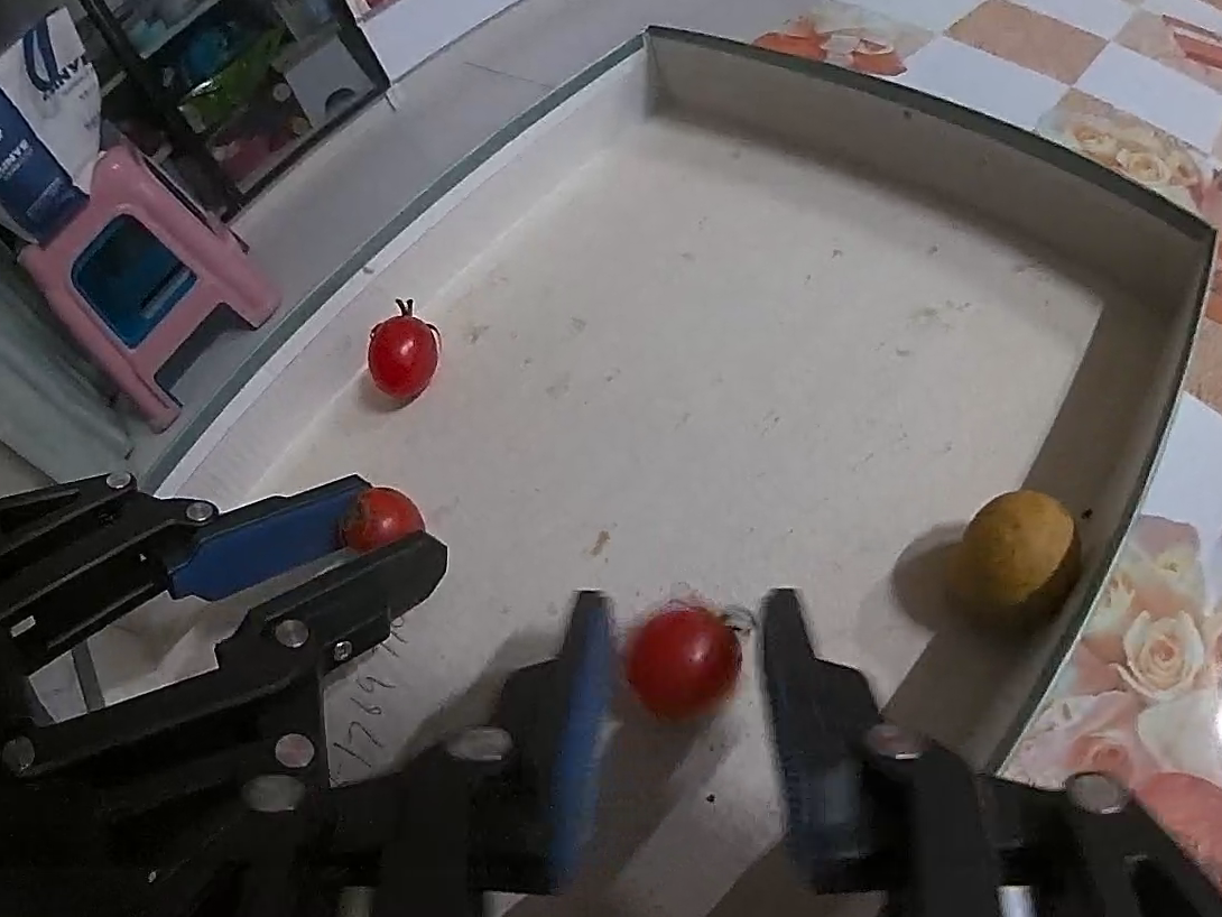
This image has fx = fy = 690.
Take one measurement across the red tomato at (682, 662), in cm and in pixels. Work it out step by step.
Actual span ≈ 2.5 cm
Endpoints: (669, 722), (696, 599)
Apparent span = √((696 − 669)² + (722 − 599)²) = 126 px
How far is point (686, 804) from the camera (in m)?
0.127
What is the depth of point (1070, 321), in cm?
16.8
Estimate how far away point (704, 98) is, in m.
0.234
